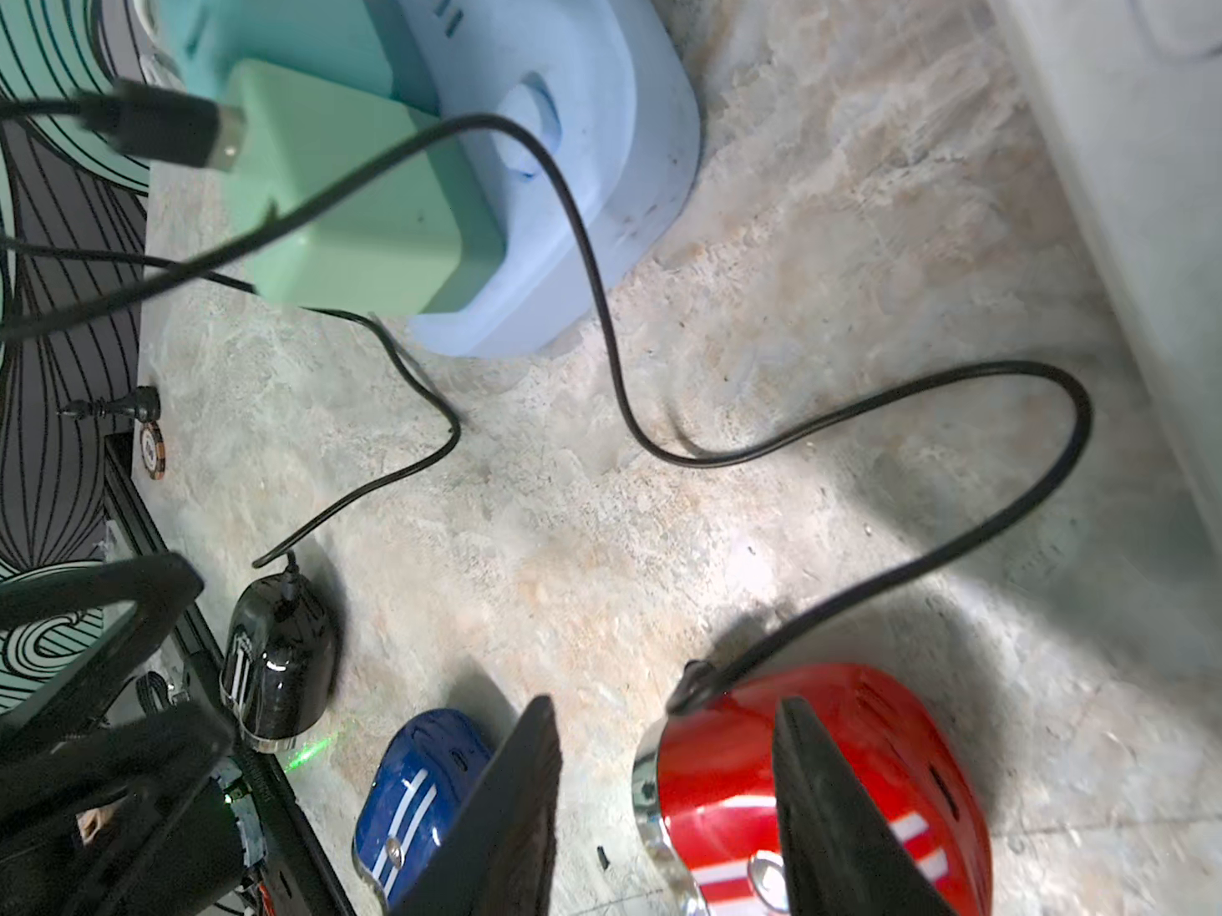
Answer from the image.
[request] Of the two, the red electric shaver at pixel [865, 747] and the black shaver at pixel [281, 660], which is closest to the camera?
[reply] Closer: the red electric shaver
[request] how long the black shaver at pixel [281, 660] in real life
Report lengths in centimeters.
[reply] I make the black shaver at pixel [281, 660] about 8.3 cm.
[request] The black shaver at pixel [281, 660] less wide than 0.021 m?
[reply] no
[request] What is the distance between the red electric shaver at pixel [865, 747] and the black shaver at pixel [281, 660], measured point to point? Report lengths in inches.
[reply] Just about 10.2 in.
